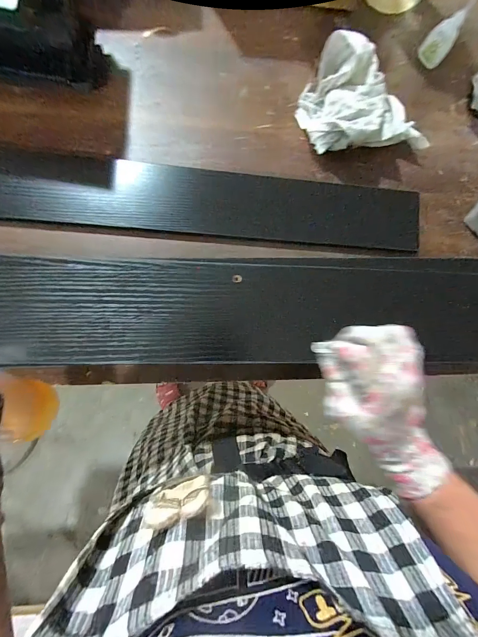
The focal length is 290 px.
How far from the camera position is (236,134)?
1.516 ft

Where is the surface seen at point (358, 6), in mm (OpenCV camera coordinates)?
(200, -523, 488)

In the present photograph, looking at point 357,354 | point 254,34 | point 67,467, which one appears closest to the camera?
point 357,354

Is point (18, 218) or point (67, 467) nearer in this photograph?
point (18, 218)

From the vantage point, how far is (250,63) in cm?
45.1

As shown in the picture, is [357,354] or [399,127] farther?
[399,127]

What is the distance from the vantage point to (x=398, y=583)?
171 mm

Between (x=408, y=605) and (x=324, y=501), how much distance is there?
0.253ft

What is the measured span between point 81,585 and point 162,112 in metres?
0.538

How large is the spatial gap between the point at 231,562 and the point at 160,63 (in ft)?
1.957

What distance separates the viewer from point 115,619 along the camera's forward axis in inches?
5.85

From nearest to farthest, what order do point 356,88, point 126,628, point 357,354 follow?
point 126,628 < point 357,354 < point 356,88

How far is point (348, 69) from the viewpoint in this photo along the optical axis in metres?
0.413

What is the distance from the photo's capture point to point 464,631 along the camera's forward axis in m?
0.147

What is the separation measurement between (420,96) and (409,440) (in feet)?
1.836

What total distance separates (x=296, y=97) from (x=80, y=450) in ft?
4.245

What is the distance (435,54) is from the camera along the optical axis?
1.513 feet

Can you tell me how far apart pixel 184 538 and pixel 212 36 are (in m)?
0.629

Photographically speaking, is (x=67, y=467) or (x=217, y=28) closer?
(x=217, y=28)

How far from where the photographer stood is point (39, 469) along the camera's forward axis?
3.629ft

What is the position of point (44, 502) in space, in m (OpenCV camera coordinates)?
(-0.728, 0.688, 1.087)

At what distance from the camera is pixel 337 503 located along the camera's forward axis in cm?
23.1

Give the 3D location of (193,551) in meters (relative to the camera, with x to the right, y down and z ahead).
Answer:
(-0.027, 0.140, 0.175)
